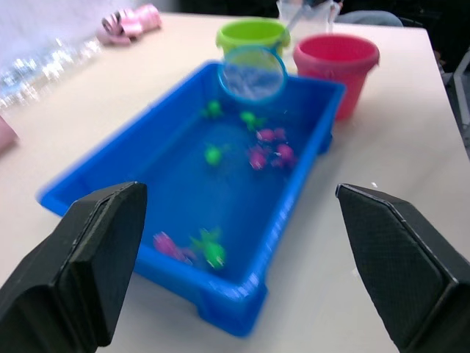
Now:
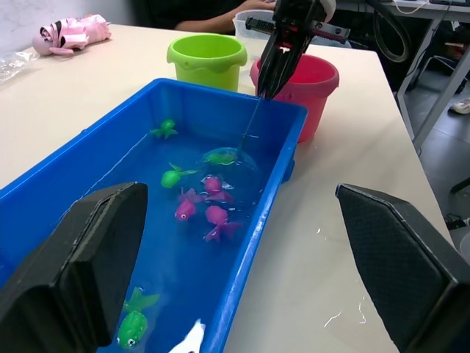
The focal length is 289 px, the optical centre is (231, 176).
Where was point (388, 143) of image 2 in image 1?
[431, 121]
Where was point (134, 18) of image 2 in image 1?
[182, 5]
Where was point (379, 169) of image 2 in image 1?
[418, 146]
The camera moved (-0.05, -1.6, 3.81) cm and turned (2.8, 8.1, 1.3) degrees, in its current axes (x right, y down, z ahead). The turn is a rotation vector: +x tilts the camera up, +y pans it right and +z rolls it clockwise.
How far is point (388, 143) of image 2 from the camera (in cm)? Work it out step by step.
In image 1: (431, 121)
Lens distortion: too large to triangulate
Estimated depth ≈ 41.2 cm
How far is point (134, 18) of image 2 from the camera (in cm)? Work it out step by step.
In image 1: (182, 5)
Lens distortion: small
Corrected for the turn = (182, 5) rotated by (-2.8, -8.1, -1.3) degrees = (137, 20)
Disparity in x = 137 - 134 = 3 px, too small to triangulate
Estimated depth ≈ 95.8 cm
